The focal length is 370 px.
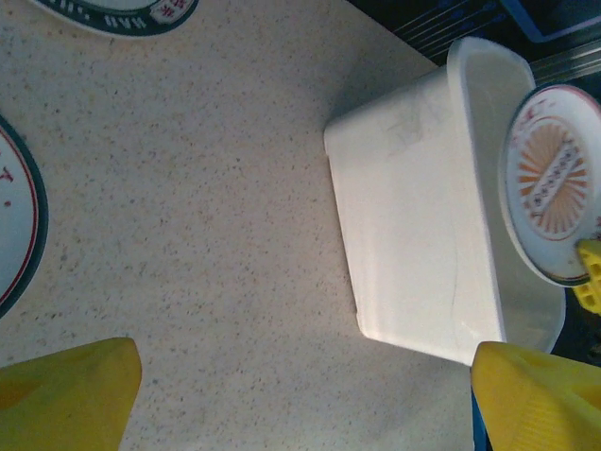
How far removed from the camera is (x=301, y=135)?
41.9 cm

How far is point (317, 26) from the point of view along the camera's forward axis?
1.486 feet

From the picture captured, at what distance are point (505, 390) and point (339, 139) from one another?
365 millimetres

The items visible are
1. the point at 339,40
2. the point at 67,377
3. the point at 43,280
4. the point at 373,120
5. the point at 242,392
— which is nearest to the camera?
the point at 67,377

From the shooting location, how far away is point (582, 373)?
2.82 inches

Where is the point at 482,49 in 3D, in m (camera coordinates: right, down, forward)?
(0.164, -0.158, 0.328)

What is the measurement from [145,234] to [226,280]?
0.278ft

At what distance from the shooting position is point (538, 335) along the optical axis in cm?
42.0

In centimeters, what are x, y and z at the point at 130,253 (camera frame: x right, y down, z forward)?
(-13.1, 2.2, 28.2)

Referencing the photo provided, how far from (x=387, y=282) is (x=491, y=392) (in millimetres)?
322

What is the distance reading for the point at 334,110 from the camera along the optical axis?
460 millimetres

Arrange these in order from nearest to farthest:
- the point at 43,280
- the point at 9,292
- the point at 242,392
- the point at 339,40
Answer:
the point at 9,292
the point at 43,280
the point at 242,392
the point at 339,40

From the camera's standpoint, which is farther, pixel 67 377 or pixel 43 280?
pixel 43 280

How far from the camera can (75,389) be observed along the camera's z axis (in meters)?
0.068

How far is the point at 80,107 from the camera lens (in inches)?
10.47

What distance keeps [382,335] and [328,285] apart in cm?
8.6

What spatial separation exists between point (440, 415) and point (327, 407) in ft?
0.899

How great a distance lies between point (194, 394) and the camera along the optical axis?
12.13 inches

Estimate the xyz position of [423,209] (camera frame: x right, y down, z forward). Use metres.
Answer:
(0.117, -0.015, 0.348)

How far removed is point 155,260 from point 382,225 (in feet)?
0.746

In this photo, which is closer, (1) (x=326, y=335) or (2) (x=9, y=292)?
(2) (x=9, y=292)

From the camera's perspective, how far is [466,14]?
53.6cm

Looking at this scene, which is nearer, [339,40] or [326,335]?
[326,335]
